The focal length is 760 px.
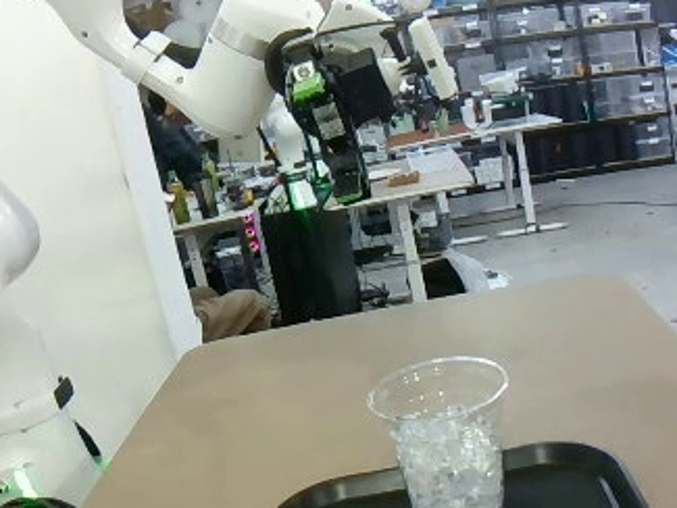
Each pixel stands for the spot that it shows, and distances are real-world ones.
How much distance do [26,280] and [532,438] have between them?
5.884 ft

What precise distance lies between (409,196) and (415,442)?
2568 millimetres

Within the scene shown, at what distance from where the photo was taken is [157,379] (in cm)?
207.5

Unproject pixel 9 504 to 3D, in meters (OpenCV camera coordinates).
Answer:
(-0.391, 0.285, 0.803)

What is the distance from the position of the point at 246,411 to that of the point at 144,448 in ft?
0.375

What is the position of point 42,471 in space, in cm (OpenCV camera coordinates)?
(-36.3, 25.6, 85.0)

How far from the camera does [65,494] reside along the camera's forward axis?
2.845 feet

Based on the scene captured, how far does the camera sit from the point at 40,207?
198.2 centimetres

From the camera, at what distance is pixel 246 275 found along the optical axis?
166.95 inches

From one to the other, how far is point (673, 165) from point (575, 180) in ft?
2.807

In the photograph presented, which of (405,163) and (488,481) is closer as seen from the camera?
(488,481)

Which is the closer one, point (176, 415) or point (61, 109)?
point (176, 415)

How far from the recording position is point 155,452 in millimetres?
735

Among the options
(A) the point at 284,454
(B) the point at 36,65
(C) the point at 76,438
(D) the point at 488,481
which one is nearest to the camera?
(D) the point at 488,481

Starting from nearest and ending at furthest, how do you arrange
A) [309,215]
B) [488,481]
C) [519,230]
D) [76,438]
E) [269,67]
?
[488,481]
[269,67]
[76,438]
[309,215]
[519,230]

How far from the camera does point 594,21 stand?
5.649 m

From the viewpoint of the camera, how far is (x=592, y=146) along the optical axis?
5.943 m

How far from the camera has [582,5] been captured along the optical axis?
5.637m

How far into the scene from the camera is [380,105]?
2.216 feet

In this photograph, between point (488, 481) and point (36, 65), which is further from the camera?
point (36, 65)

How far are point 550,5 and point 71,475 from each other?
563.3 centimetres

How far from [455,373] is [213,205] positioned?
308.0cm

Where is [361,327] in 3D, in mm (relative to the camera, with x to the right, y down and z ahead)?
(28, 91, 940)
